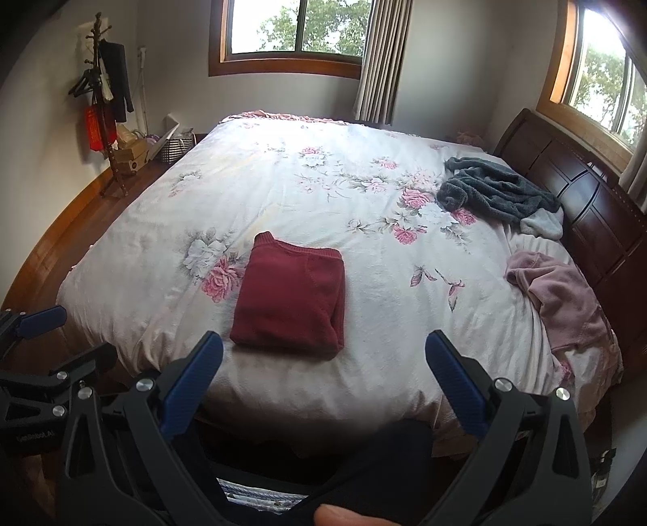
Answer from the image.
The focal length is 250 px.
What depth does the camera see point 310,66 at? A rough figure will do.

Its depth is about 5 feet.

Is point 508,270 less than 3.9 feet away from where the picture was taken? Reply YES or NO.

YES

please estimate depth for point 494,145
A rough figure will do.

5 feet or so.

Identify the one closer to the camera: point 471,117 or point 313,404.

Point 313,404.

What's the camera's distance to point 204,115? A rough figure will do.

Close to 7 feet.

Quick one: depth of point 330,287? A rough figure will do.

Roughly 2 feet.

